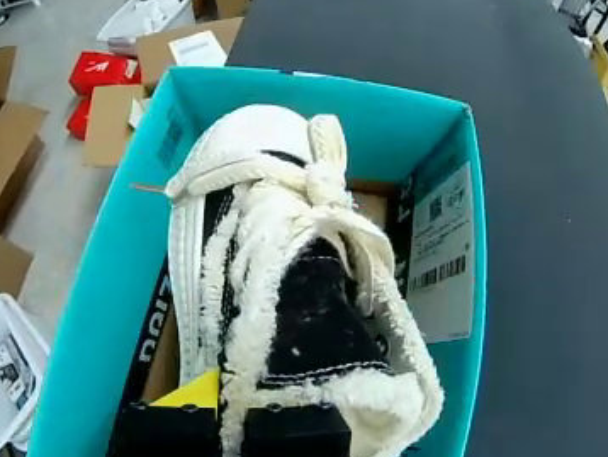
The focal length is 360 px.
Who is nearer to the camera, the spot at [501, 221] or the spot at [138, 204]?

The spot at [138, 204]

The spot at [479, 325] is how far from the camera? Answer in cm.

17 cm

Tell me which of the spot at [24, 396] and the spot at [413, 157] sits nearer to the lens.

The spot at [413, 157]

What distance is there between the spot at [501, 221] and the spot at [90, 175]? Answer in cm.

135 cm

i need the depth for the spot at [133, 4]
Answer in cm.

125 cm

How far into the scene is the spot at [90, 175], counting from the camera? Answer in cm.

120 cm

